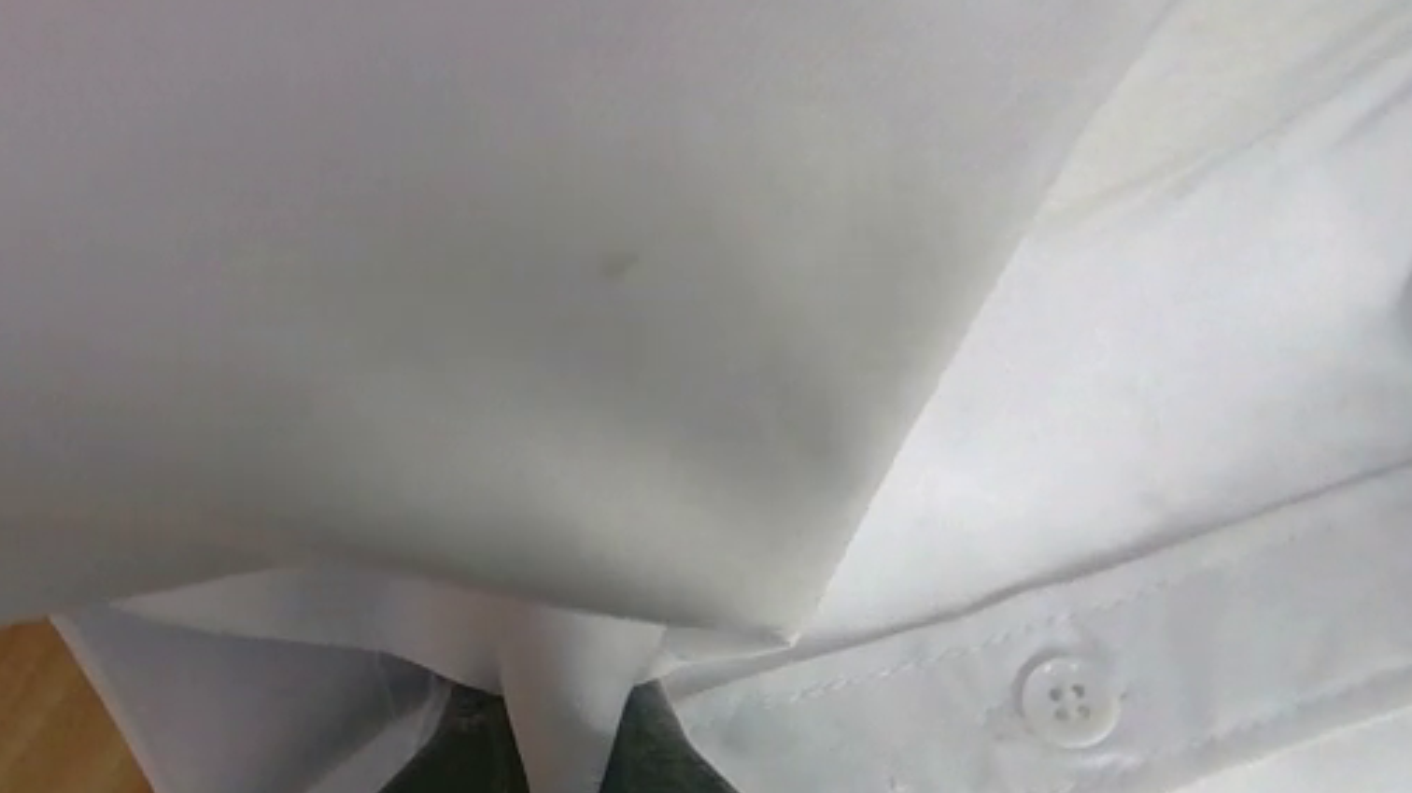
> narrower than 27 millimetres, the button at column 1066, row 687? Write 1 for yes and 0 for no.
1
> Estimate the camera's range to the button at column 1066, row 687.
153 millimetres
> Find the depth of the shirt.
137 millimetres
